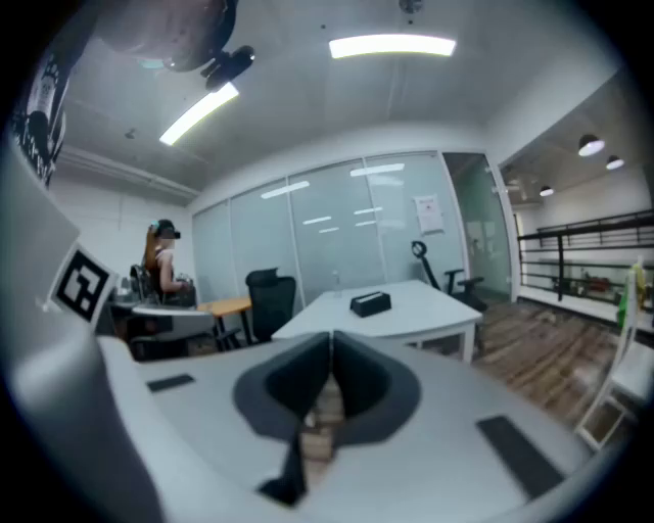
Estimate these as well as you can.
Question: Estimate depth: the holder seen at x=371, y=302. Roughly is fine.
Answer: 82 centimetres

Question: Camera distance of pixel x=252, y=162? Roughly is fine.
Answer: 219 centimetres

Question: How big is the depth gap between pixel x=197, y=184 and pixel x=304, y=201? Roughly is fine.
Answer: 50 centimetres

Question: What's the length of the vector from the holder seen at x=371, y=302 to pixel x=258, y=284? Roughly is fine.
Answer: 93 centimetres

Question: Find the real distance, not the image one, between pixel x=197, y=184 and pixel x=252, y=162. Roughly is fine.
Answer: 157 centimetres

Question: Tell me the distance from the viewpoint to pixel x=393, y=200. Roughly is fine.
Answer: 177 centimetres

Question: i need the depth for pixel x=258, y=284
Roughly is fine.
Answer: 122 centimetres

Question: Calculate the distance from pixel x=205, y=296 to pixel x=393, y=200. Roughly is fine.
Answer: 354 centimetres

